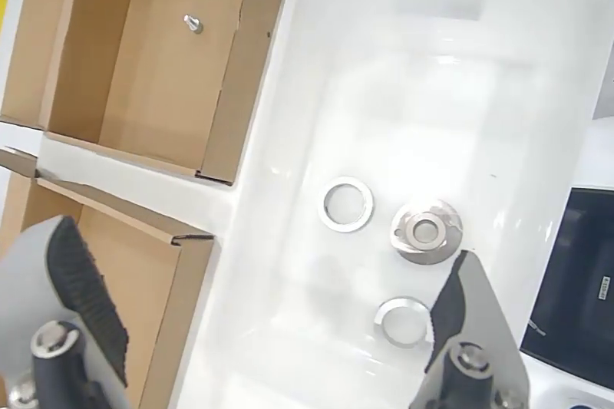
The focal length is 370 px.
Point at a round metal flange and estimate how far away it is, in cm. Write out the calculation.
Position in the image: (426, 231)
Edges: (391, 232), (462, 232)
Size in the image = 462 - 391 = 71 px
Physical size: about 5.5 cm
Distance = focal length * physical size / size in the image = 370 * 5.5 / 71 = 28.7 cm
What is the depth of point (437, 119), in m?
0.304
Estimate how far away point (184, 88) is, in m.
0.403
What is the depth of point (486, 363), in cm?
8.0
